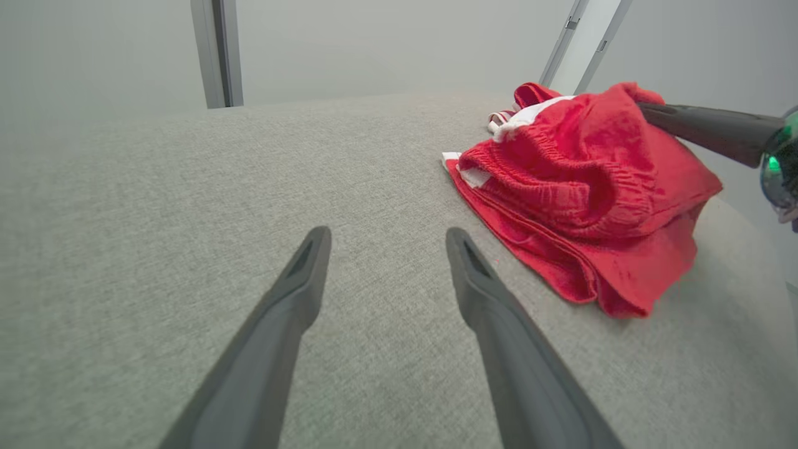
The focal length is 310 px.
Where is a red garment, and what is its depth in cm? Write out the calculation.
Location: (594, 194)
Opposite edges: (539, 114), (663, 292)
Size in pixels = sqrt((663 - 539)^2 + (292 - 114)^2) = 217 px
Actual size: about 13.0 cm
Distance = focal length * actual size / size in pixels = 310 * 13.0 / 217 = 18.6 cm
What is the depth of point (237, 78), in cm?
53.9
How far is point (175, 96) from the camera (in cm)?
49.0
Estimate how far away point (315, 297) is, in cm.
8.3
